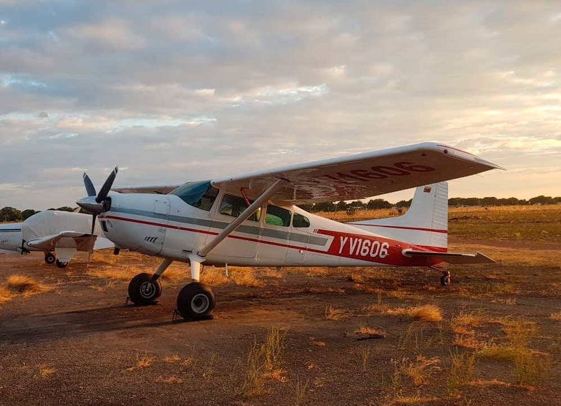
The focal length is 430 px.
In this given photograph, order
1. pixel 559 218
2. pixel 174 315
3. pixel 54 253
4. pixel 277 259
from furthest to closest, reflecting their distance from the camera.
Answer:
pixel 559 218, pixel 54 253, pixel 277 259, pixel 174 315

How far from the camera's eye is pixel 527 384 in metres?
4.09

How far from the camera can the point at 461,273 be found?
45.7 feet

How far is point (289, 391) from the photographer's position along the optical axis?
13.2 ft

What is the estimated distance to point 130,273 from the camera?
46.8 feet

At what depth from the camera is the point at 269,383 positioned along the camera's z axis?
4.21 meters

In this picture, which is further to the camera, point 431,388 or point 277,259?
point 277,259

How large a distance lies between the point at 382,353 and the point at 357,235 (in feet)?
16.2

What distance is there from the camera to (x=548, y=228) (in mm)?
32188

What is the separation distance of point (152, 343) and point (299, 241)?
13.6 feet

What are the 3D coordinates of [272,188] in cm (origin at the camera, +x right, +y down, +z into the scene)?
(-13, -26, 754)

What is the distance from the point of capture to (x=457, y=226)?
36688mm

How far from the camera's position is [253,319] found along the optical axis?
7.48 metres

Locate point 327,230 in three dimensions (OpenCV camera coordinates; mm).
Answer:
(1047, 608, 9578)

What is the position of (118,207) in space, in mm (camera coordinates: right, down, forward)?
(-2925, 76, 7742)

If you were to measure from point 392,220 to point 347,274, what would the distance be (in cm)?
364

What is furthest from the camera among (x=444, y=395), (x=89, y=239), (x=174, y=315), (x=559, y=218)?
(x=559, y=218)

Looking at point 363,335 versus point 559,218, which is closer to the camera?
point 363,335

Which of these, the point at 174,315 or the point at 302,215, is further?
the point at 302,215

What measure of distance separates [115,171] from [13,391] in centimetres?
488

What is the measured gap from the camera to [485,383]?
13.6ft

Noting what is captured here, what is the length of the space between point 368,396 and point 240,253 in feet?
16.4

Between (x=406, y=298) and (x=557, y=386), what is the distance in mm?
5420
